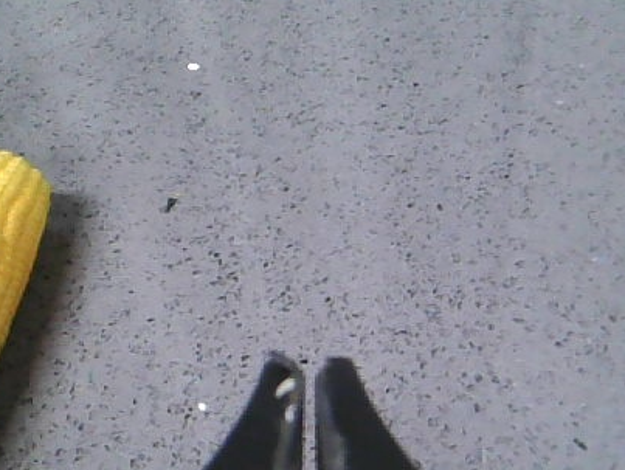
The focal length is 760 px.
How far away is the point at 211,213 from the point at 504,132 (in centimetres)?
13.2

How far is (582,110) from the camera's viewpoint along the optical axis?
0.34 metres

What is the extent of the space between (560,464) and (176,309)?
14.1 centimetres

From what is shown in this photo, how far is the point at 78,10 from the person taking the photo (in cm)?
43.4

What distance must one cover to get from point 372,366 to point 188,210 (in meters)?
0.11

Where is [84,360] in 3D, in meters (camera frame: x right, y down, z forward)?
(-0.081, 0.044, 0.272)

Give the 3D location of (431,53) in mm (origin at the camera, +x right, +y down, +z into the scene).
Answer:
(59, -90, 375)

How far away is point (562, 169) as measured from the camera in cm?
31.3

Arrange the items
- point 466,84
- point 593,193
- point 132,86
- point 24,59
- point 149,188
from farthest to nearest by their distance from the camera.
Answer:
1. point 24,59
2. point 132,86
3. point 466,84
4. point 149,188
5. point 593,193

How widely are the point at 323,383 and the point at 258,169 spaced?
0.760ft

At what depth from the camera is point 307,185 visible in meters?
0.32

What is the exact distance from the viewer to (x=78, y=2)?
44.0cm

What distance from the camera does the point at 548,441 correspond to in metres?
0.24

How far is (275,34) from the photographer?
0.40 meters

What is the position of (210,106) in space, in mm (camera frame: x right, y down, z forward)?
(-49, -62, 363)

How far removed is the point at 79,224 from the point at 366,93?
5.66 inches

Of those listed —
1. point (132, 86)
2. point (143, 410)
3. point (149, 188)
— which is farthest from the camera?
point (132, 86)

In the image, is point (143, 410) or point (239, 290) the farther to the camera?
point (239, 290)

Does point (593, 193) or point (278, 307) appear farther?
point (593, 193)

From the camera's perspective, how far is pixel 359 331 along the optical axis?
0.885 feet

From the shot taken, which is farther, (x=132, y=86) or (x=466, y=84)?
(x=132, y=86)

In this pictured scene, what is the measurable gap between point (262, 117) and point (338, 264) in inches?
3.85

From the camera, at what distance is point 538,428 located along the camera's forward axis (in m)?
0.24
